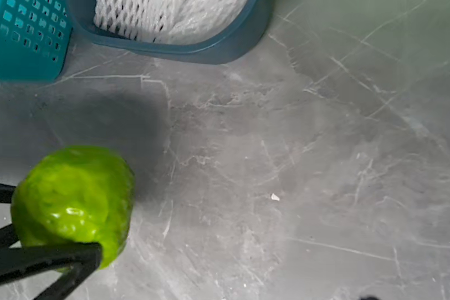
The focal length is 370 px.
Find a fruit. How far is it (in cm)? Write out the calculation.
Pixel: (73, 202)
Edges: (20, 184), (130, 216)
Size in pixels = √((130 - 20)² + (216 - 184)²) = 115 px
Physical size ≈ 6.9 cm
Depth = focal length · physical size / size in pixels = 370 · 6.9 / 115 = 22.2 cm
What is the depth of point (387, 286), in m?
0.233
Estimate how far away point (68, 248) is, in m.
0.209
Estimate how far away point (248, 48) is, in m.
0.282
